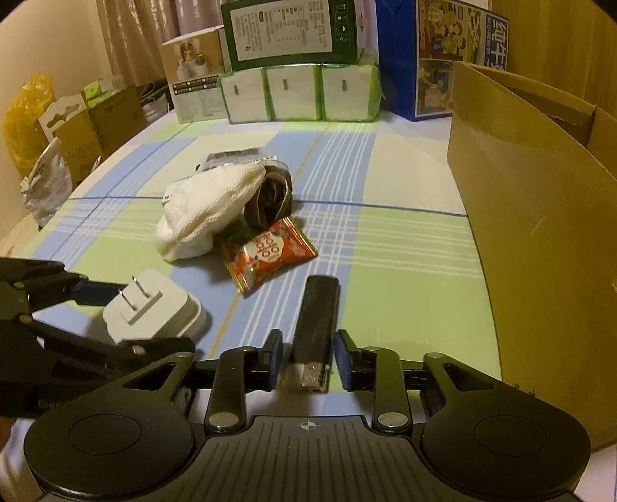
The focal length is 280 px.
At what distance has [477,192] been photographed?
0.689 feet

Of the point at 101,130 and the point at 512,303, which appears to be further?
the point at 101,130

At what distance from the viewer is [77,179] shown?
92.2cm

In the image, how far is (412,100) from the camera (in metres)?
0.380

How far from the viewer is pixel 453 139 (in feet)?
0.909

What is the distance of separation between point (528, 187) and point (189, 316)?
21.9cm

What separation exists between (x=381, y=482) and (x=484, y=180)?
0.747 ft

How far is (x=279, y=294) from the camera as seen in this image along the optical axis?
0.206 m

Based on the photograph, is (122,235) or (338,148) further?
(338,148)

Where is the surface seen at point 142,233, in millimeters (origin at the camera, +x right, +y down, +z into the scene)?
(-178, -37, 275)

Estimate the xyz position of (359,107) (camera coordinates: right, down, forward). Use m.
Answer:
(0.080, -0.244, 0.389)

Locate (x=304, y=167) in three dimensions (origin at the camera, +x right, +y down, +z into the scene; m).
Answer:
(-0.004, -0.116, 0.324)

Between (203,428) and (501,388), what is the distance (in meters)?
0.077

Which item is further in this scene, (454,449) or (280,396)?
(280,396)

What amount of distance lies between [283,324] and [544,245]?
0.163 m

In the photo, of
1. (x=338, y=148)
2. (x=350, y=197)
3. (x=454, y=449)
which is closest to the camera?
(x=454, y=449)

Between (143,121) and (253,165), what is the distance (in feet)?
4.492

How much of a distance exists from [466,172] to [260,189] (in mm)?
195

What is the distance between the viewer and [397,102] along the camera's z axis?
0.413m

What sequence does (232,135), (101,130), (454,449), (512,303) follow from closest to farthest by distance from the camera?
1. (454,449)
2. (512,303)
3. (232,135)
4. (101,130)

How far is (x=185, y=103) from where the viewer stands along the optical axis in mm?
469

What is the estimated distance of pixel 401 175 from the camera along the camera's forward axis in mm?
297

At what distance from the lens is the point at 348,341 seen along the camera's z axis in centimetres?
11.9
